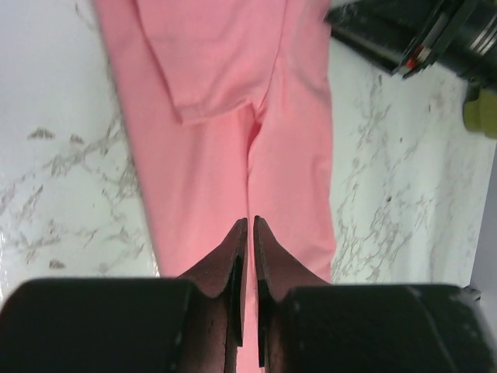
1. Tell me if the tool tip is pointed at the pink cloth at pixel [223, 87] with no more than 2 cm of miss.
no
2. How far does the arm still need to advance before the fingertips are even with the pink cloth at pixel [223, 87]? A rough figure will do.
around 15 cm
